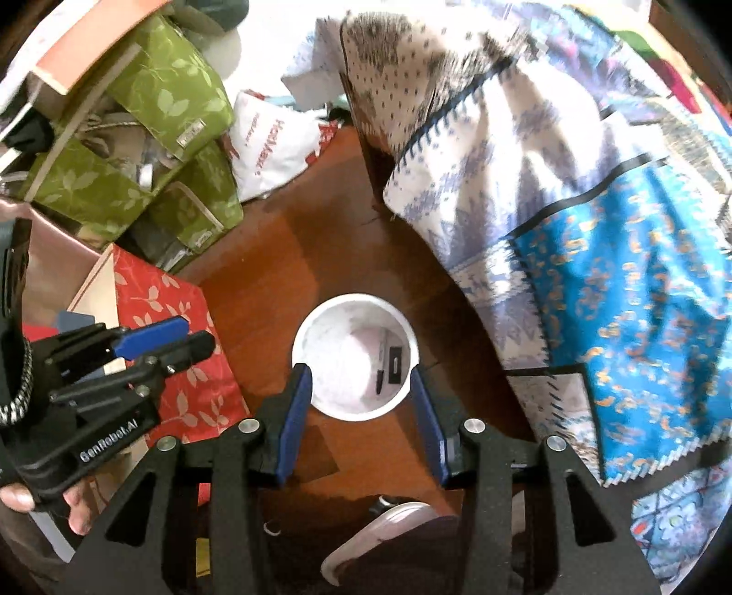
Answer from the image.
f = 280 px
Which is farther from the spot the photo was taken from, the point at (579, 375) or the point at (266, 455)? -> The point at (579, 375).
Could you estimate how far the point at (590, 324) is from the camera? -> Somewhere near 5.8 inches.
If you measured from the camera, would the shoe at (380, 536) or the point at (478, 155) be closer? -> It's the point at (478, 155).
